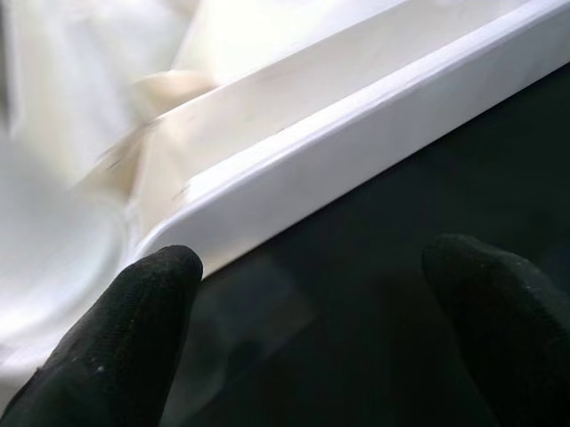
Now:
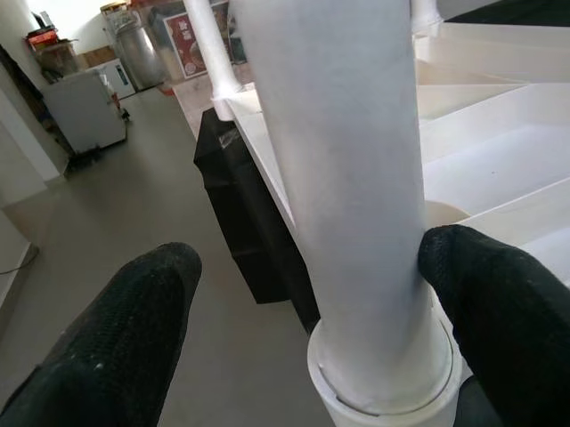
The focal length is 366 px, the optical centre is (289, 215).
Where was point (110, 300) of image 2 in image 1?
on the gripper
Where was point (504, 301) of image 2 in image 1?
on the gripper
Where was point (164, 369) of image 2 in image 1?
on the gripper
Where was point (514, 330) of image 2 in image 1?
on the gripper
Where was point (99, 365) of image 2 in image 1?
on the gripper
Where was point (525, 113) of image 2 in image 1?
out of view
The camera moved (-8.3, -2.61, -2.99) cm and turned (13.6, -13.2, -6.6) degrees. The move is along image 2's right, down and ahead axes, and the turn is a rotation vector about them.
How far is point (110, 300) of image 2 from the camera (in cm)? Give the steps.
Match in image 1: it moves with the camera, so can't triangulate
Depth ≈ 6.8 cm
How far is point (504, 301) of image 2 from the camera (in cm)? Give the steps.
Match in image 1: it moves with the camera, so can't triangulate
Depth ≈ 6.8 cm
